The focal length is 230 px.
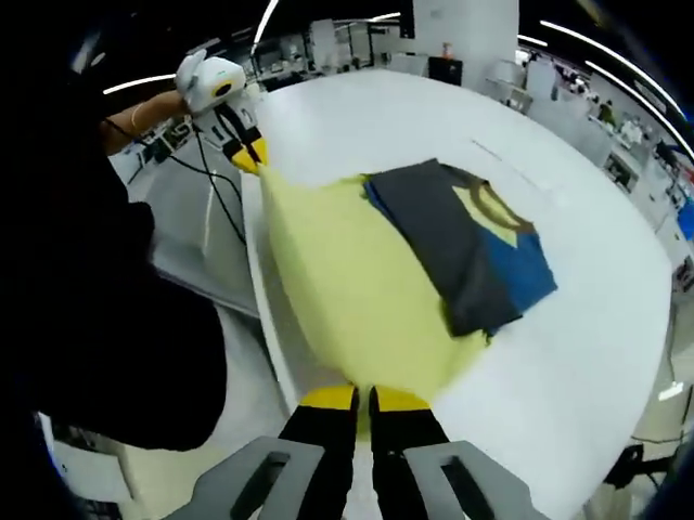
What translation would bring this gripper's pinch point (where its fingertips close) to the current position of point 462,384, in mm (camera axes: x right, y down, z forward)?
(94, 52, 73)

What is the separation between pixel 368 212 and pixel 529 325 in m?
0.270

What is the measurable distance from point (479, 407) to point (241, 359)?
27.2cm

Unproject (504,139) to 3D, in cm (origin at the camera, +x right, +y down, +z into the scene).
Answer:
(42.6, -41.0, 48.5)

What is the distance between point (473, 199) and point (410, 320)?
24.4 cm

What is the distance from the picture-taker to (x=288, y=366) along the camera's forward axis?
228mm

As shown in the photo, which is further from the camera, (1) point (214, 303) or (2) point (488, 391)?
(1) point (214, 303)

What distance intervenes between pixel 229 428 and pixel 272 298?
175mm

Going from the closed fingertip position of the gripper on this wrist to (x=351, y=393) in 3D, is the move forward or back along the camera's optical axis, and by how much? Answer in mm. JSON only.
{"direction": "back", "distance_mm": 31}

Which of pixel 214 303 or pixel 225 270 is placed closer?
pixel 214 303

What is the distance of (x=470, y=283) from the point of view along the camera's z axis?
0.253m

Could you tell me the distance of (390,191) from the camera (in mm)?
351

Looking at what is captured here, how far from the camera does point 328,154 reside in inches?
17.91

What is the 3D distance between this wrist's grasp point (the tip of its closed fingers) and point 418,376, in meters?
0.094

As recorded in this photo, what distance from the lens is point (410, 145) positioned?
45.0 cm

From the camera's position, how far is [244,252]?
1.123 feet

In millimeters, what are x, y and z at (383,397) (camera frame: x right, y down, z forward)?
(11, 53, 93)

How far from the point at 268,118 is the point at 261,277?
806 millimetres

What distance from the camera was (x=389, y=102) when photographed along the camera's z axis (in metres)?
0.669

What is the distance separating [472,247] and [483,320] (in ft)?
0.346

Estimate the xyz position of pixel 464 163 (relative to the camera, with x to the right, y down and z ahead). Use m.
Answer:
(0.221, -0.243, 0.404)

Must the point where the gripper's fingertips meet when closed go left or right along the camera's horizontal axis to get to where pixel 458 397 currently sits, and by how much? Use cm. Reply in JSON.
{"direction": "right", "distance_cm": 8.8}

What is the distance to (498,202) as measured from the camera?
1.079 ft

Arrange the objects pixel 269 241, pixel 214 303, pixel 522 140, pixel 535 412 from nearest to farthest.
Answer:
pixel 535 412
pixel 214 303
pixel 269 241
pixel 522 140

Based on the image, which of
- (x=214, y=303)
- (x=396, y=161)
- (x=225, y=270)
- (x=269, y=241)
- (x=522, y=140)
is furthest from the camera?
(x=522, y=140)

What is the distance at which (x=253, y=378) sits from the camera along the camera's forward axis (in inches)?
9.49

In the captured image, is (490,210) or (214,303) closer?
(214,303)
